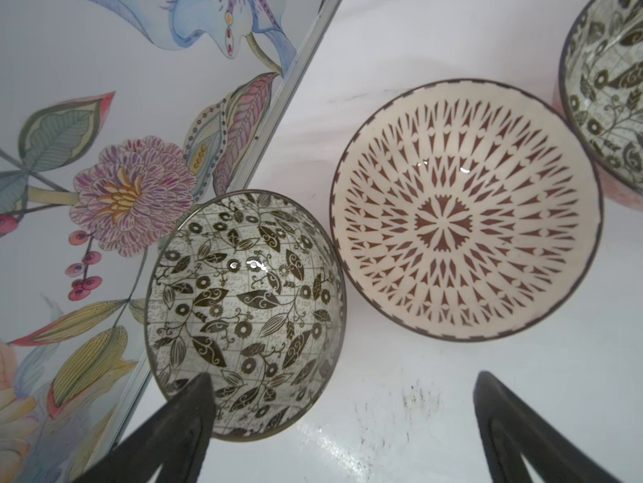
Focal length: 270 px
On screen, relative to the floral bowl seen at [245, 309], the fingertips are lower.
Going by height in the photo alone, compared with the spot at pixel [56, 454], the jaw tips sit higher.
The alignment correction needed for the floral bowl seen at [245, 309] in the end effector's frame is 0.069 m left and 0.040 m down.
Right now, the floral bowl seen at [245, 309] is 0.116 m from the gripper tips.
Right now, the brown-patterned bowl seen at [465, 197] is 0.122 m from the gripper tips.
